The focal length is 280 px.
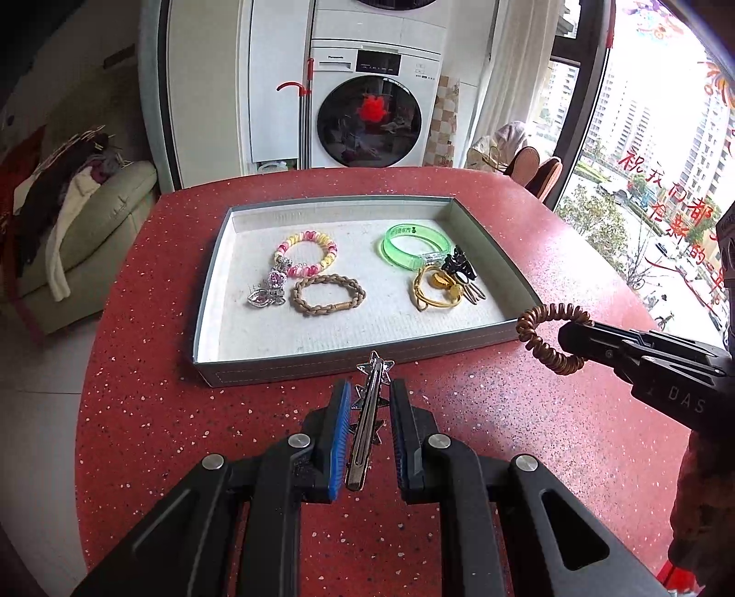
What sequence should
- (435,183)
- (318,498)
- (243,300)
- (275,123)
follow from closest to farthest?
(318,498) < (243,300) < (435,183) < (275,123)

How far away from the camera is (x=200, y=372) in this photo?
0.544ft

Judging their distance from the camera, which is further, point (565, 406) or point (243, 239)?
point (243, 239)

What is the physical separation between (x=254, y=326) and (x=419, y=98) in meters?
1.353

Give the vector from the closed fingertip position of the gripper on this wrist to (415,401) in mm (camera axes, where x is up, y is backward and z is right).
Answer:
(-30, -69, 33)

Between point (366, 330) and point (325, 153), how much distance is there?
123.5 centimetres

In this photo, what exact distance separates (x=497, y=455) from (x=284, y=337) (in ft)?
0.618

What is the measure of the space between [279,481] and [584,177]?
5.423 metres

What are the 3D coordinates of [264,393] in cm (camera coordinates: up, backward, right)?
(-5.8, -19.1, -7.7)

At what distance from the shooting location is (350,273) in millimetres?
276

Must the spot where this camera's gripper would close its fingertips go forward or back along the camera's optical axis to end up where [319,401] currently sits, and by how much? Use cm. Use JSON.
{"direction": "forward", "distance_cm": 6.2}

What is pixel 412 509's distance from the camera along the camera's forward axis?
0.147 meters

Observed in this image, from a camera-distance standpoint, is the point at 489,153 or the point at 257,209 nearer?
the point at 257,209

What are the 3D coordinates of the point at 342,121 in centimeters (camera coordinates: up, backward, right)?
(87.1, -106.6, -12.4)

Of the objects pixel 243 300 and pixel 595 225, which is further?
pixel 595 225

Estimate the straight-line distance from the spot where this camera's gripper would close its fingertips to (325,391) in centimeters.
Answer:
7.8

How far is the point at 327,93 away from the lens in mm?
950

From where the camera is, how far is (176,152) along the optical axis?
739 millimetres

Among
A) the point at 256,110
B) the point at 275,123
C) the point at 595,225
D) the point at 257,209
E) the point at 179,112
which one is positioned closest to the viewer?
the point at 257,209

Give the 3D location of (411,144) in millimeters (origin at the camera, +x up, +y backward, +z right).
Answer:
(849, -1228, 205)

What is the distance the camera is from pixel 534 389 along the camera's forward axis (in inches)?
8.37

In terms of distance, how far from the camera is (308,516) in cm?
13.9

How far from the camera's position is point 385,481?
0.521 ft

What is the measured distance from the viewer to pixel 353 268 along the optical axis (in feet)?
0.923

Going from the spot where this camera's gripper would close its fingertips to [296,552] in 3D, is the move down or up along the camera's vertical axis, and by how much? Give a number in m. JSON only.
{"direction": "down", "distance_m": 0.016}

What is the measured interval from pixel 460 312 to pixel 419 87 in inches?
51.00

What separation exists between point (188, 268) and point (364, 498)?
28.7 centimetres
